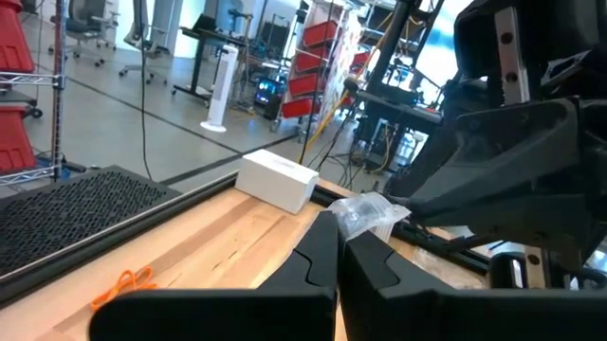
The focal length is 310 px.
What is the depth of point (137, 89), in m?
3.886
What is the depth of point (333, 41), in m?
3.491
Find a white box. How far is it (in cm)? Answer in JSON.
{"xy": [277, 180], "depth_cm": 66.7}
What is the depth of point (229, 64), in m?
3.144
